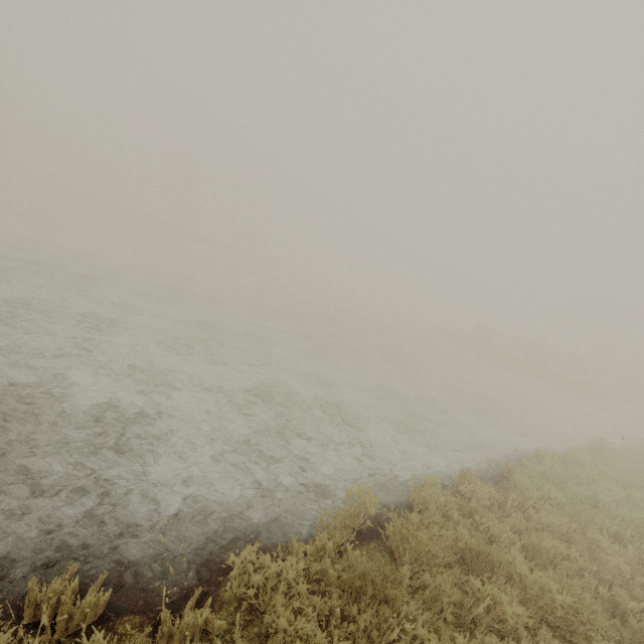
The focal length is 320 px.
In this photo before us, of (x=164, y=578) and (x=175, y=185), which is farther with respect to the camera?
(x=175, y=185)

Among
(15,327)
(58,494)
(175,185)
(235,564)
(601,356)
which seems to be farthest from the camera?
(175,185)

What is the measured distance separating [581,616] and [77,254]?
21.3 meters

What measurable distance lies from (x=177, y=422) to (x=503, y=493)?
7.35m

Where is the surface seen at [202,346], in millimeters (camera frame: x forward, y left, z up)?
(10234, 3790, -784)

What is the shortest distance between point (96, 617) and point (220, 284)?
19.9m

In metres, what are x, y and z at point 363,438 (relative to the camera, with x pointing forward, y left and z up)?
(8.04, -1.04, -2.90)

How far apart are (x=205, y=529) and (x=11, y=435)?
3.18m

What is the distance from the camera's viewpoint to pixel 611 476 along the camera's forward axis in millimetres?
9773

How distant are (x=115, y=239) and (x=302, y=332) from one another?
63.4 ft

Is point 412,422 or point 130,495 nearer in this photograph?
point 130,495

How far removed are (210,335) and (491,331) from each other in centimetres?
3030

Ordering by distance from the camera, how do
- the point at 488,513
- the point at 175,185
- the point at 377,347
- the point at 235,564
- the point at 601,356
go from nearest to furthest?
the point at 235,564, the point at 488,513, the point at 377,347, the point at 601,356, the point at 175,185

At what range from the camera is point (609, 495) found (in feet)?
27.1

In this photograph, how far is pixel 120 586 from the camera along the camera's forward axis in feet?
10.7

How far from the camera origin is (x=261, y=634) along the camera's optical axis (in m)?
3.22

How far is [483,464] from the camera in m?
8.64

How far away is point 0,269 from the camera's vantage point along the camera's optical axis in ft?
35.2

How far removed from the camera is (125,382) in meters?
6.89

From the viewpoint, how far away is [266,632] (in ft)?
10.7

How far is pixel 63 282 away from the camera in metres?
11.6

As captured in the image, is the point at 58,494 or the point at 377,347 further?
the point at 377,347
